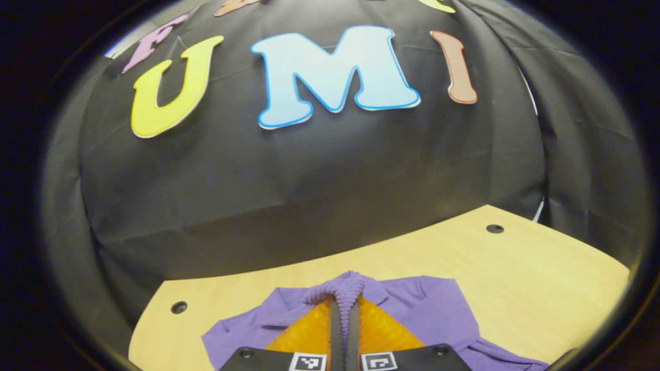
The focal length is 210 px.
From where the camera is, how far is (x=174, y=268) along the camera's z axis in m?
0.465

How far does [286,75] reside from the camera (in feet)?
1.175

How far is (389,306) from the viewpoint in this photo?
26.3 centimetres

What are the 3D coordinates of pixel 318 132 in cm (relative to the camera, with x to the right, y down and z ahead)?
(-2.4, -12.8, 41.9)

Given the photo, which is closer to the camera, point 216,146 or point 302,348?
point 302,348

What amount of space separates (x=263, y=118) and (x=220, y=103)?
0.114 m

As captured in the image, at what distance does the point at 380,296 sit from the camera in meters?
0.285

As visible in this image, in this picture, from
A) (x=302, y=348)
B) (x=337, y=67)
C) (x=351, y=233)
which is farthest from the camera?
(x=351, y=233)

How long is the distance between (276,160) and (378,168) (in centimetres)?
23.3

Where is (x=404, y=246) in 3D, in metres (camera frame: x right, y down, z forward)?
(0.201, 0.185, 0.498)

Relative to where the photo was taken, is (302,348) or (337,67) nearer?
(302,348)

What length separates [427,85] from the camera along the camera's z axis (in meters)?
0.417

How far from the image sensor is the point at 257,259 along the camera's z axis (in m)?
0.507

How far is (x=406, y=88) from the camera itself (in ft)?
1.354

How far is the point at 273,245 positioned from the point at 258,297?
160 mm

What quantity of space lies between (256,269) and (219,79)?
568 mm

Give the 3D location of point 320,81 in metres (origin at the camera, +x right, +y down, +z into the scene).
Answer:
(-0.024, -0.247, 0.375)

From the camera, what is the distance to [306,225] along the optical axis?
1.596 ft

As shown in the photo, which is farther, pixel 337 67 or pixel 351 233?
pixel 351 233

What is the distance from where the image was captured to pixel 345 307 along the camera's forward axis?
0.100 m

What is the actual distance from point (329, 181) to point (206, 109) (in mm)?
351

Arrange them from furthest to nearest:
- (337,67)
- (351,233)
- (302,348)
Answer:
(351,233) > (337,67) > (302,348)

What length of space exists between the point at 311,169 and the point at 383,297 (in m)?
0.321
